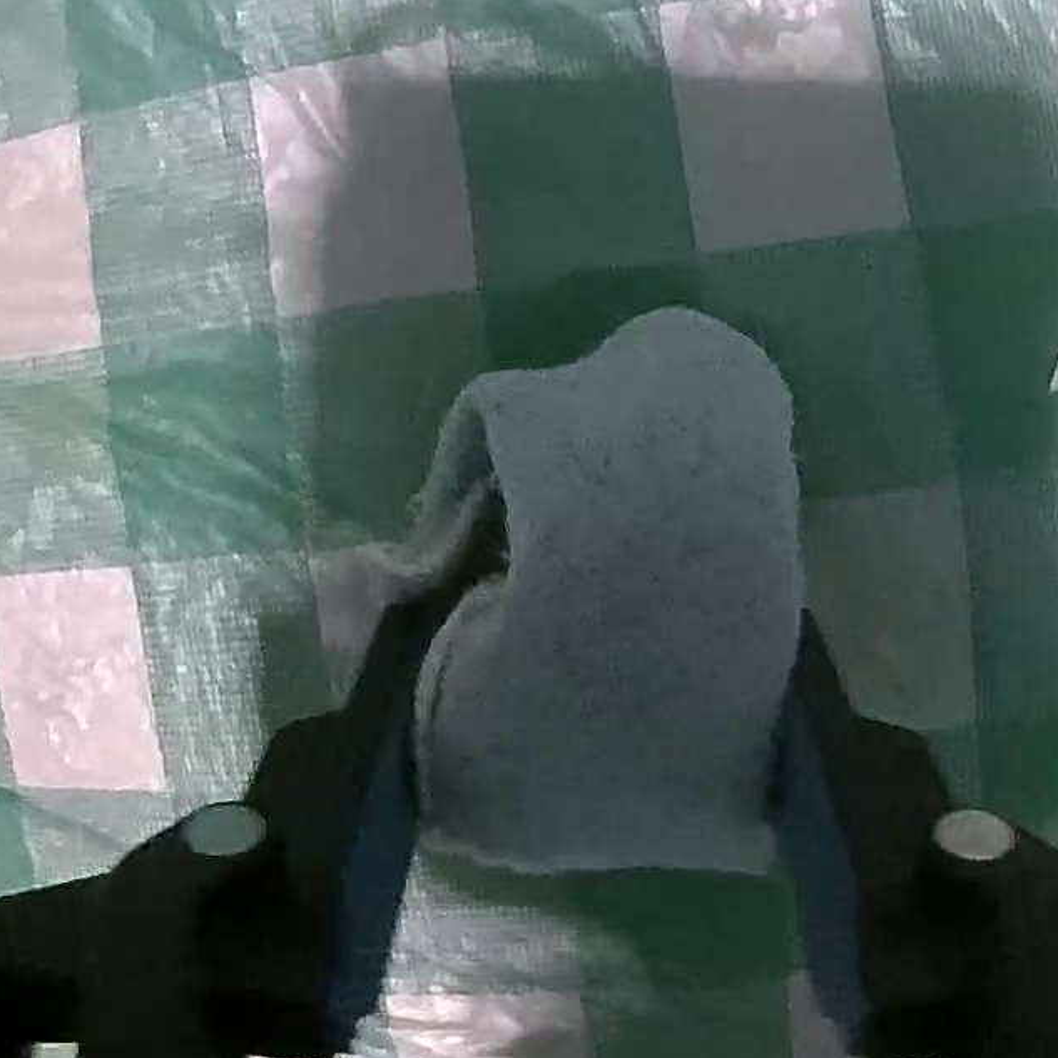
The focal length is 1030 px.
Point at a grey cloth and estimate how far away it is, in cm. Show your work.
Location: (600, 692)
Opposite edges: (473, 590), (803, 590)
Span in pixels = 803 - 473 = 330 px
Actual span: about 3.3 cm
Depth = focal length * actual span / span in pixels = 1030 * 3.3 / 330 = 10.3 cm
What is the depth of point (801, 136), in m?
0.136
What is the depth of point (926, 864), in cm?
7.3
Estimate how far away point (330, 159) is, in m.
0.140
